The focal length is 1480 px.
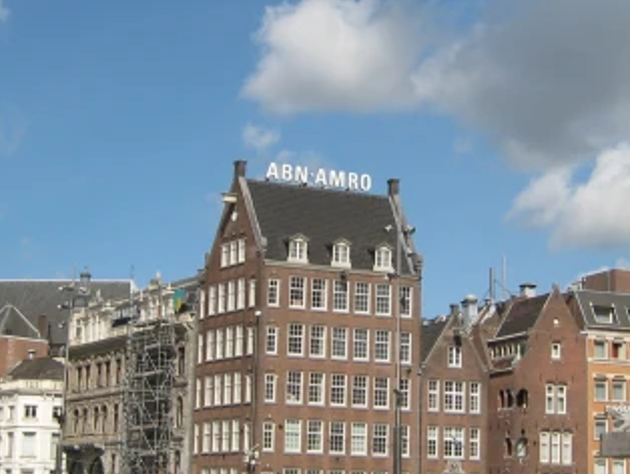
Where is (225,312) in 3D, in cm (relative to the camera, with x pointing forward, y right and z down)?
(7114, -427, 360)

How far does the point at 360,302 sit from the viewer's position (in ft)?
230

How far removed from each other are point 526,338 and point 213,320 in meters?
16.1

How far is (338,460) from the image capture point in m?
67.9

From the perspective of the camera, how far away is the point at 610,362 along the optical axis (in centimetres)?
7655

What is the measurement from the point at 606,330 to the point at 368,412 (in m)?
15.3

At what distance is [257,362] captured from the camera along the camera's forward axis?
221ft

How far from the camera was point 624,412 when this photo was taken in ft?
75.7

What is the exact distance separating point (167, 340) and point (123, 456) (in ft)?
22.8

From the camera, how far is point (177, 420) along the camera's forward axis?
248 feet

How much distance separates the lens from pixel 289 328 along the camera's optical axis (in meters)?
68.3

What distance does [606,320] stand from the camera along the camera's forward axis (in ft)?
253

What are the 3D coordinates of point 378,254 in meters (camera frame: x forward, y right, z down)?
(70.76, 3.03, 0.81)

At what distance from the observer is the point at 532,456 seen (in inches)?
2896

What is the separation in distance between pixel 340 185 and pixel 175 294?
11286mm

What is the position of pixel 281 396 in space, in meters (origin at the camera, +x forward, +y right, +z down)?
(67.47, -1.49, 7.24)

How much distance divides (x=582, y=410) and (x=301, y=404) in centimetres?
1602

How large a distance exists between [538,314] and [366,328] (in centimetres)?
1064
